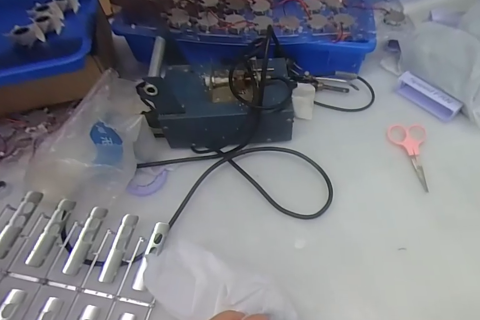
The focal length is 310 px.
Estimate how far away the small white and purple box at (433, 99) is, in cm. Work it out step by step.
Opposite edges: (398, 77), (457, 114)
Physical span: about 10.8 cm
Span in the image = sqrt((457 - 398)^2 + (114 - 77)^2) = 70 px
Distance from the camera = focal length * physical span / span in the image = 310 * 10.8 / 70 = 47.8 cm
